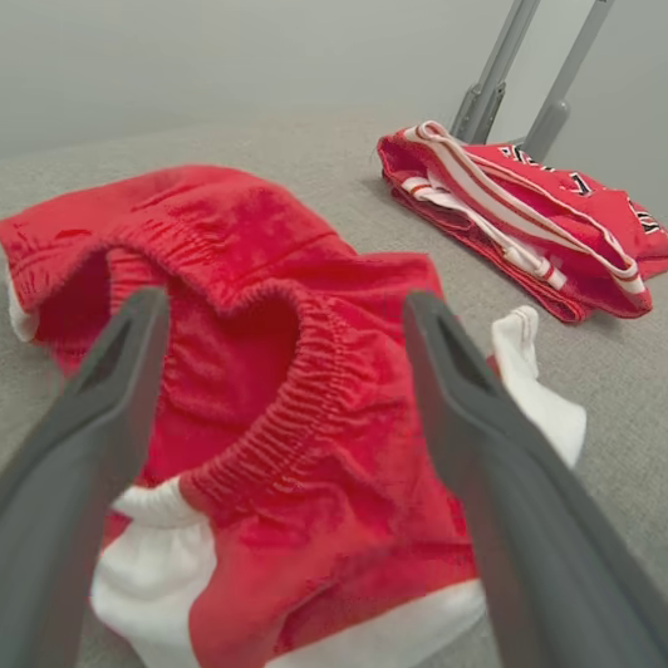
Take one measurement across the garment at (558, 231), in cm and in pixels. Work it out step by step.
Real span ≈ 17.1 cm
Edge pixels: (416, 125), (651, 300)
Span in the image = √((651 - 416)² + (300 - 125)²) = 293 px
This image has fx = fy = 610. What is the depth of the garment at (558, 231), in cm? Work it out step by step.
Distance from the camera = focal length × real span / span in the image = 610 × 17.1 / 293 = 35.6 cm
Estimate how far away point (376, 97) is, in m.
1.010
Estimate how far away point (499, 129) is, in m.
1.269
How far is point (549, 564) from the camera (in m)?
0.062
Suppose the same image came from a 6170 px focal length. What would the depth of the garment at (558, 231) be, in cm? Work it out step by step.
Distance from the camera = focal length × real span / span in the image = 6170 × 17.1 / 293 = 360.1 cm
